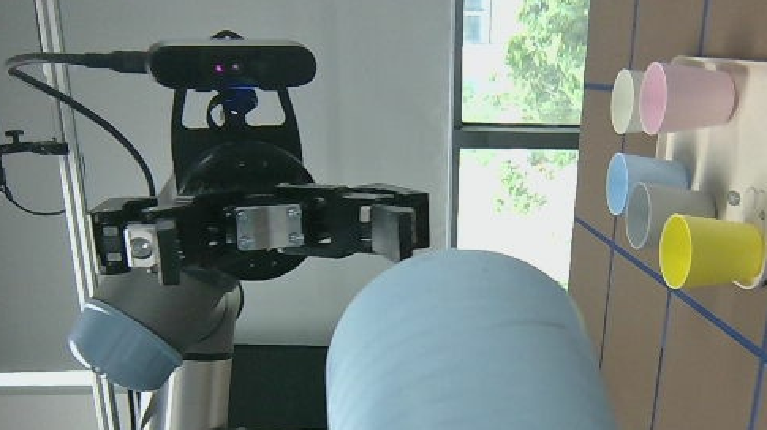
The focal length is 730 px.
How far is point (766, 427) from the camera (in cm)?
74.5
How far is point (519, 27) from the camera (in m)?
2.461
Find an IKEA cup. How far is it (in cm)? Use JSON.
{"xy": [653, 203], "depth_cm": 82.3}
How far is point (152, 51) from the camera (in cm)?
36.6
